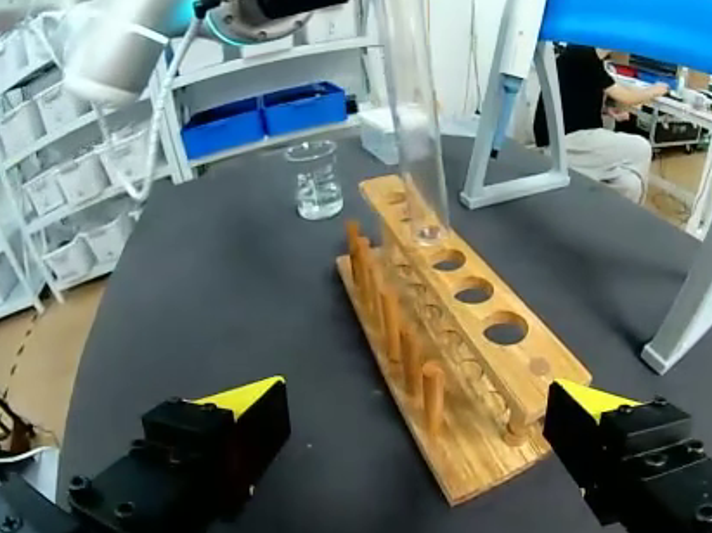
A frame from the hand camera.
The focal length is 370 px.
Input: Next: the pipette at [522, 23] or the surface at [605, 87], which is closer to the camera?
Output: the pipette at [522, 23]
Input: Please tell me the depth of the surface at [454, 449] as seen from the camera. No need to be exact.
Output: 180 mm
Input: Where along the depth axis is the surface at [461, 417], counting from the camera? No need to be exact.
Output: 195 mm
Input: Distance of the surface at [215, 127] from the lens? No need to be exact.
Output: 1596 mm
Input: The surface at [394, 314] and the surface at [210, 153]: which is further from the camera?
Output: the surface at [210, 153]
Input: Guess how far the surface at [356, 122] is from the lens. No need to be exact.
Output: 1817 mm
